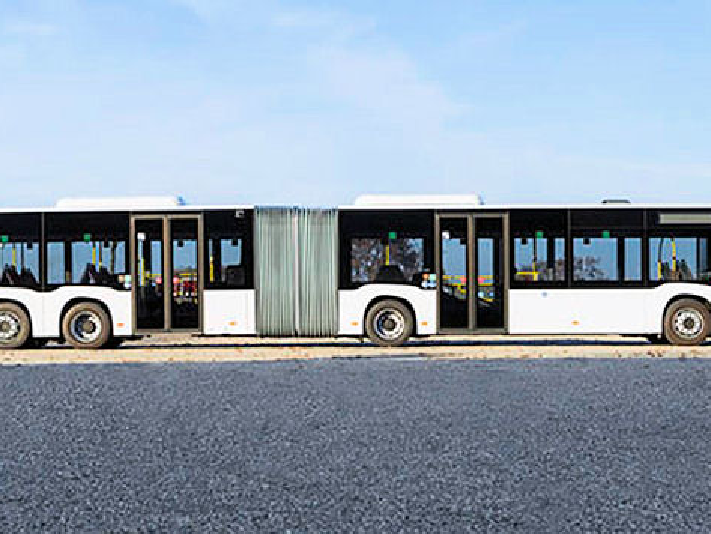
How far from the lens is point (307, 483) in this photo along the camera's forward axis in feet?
21.5

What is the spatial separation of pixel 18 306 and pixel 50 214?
6.03ft

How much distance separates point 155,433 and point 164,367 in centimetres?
396

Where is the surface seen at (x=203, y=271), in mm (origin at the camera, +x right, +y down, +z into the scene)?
(-2850, 87, 19195)

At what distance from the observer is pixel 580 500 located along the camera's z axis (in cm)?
619

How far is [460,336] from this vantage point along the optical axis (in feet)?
63.0

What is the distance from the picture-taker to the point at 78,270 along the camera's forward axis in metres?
19.3

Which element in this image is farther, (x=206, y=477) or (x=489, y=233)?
(x=489, y=233)

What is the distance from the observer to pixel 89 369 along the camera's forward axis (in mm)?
11692

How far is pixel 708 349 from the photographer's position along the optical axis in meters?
18.2

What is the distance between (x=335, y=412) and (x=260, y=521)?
118 inches

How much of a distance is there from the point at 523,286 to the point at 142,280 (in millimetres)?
7098

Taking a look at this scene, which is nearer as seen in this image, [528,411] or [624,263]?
[528,411]

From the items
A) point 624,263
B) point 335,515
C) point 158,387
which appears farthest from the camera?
point 624,263

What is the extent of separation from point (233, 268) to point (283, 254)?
0.97 meters

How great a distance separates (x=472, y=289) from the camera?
751 inches

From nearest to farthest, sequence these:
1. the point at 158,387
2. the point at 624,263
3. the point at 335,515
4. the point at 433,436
the point at 335,515
the point at 433,436
the point at 158,387
the point at 624,263

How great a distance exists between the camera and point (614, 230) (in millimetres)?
19063

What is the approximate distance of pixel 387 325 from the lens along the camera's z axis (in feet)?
63.2

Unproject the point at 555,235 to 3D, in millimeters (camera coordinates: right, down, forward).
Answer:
(3687, -577, 19065)

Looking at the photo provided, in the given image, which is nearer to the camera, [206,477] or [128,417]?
[206,477]

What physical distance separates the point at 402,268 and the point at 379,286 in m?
0.54

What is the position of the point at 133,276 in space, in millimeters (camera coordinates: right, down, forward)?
(-4169, 170, 19129)
